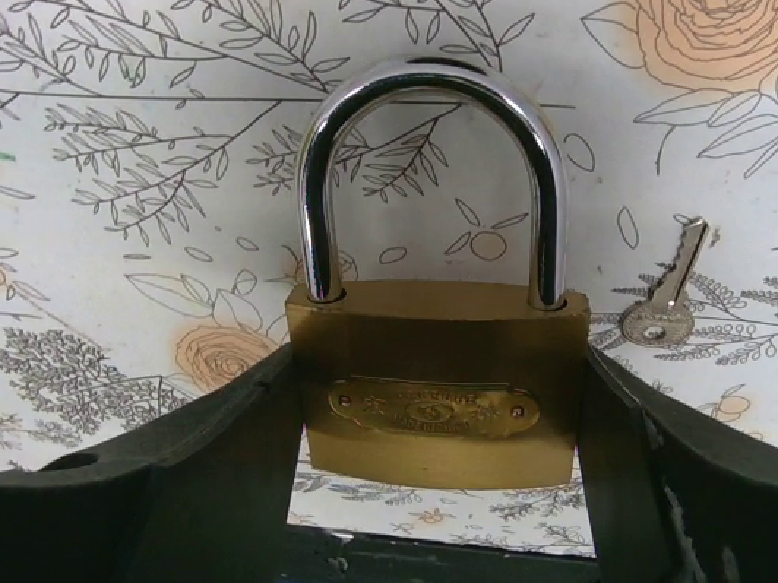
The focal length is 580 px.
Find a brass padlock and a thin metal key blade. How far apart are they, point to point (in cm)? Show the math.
Brass padlock: at (437, 383), depth ~ 12.8 cm
Thin metal key blade: at (669, 292), depth ~ 15.3 cm
Difference in the image plane ~ 6.4 cm
Depth difference = 15.3 - 12.8 = 2.5 cm
Straight-line distance = sqrt(difference in the image plane**2 + depth difference**2) = sqrt(6.4**2 + 2.5**2) = 6.9 cm
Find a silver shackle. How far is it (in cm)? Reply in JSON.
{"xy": [414, 73], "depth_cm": 10.3}
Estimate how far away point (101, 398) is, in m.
0.21
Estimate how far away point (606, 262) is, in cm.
14.9
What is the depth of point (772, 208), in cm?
13.4
